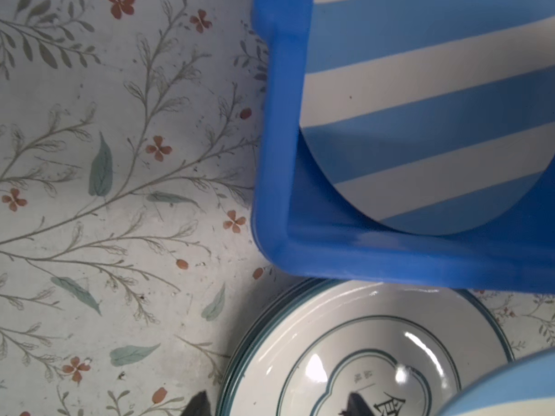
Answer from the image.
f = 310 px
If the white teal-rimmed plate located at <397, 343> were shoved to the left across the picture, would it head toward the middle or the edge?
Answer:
the middle
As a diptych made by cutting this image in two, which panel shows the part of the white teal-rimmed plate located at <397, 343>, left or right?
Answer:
right
